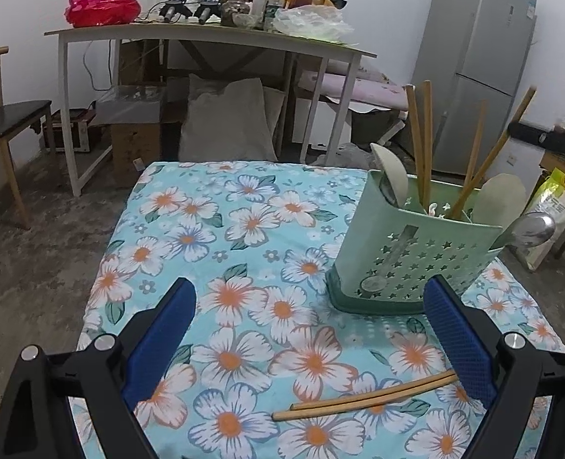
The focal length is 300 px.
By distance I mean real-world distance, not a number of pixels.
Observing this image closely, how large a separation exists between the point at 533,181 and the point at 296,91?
179.6cm

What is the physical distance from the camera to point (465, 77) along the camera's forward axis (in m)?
1.518

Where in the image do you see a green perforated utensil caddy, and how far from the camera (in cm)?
(412, 260), 25.8 cm

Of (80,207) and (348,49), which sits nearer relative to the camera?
(348,49)

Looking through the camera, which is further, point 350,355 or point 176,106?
point 176,106

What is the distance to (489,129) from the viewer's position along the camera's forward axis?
1.768 metres

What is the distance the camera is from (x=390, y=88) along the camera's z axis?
6.177 ft

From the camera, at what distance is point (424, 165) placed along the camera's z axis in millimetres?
255

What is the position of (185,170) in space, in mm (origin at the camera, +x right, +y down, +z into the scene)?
(-161, -94, 472)

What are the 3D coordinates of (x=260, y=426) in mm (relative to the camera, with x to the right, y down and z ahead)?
(-20, 151, 195)

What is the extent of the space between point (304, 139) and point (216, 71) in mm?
733

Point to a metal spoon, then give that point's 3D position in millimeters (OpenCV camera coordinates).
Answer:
(533, 228), at (269, 6, 244)

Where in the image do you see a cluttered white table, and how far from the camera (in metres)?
(211,34), 0.792 metres

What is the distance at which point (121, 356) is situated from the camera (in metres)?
0.069

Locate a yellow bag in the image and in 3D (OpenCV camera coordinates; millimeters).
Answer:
(555, 206), at (1369, -76, 1059)

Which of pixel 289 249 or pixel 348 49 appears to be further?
pixel 348 49

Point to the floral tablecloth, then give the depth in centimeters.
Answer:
[230, 240], 35.7 centimeters

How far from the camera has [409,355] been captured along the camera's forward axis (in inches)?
10.38

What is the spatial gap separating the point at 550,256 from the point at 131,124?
92.54 inches

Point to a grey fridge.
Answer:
(481, 63)

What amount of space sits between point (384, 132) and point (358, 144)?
24.2cm

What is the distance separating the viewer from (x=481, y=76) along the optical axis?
150.7 centimetres

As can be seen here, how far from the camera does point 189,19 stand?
3.884 ft
